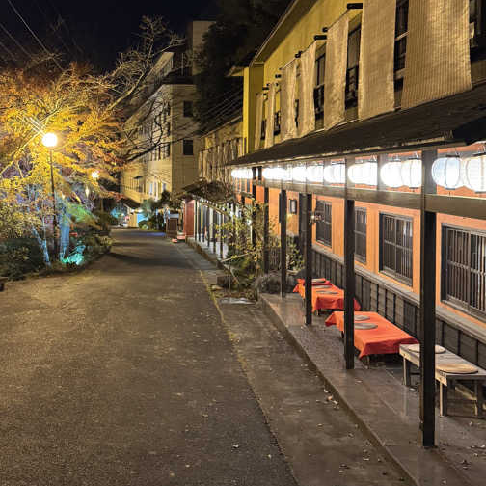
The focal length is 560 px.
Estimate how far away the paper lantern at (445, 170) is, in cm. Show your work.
Opposite edges: (447, 155), (447, 189)
Actual span ~ 33.9 cm
Apparent span = 189 - 155 = 34 px
Distance from the camera = focal length * actual span / apparent span = 560 * 33.9 / 34 = 558.4 cm
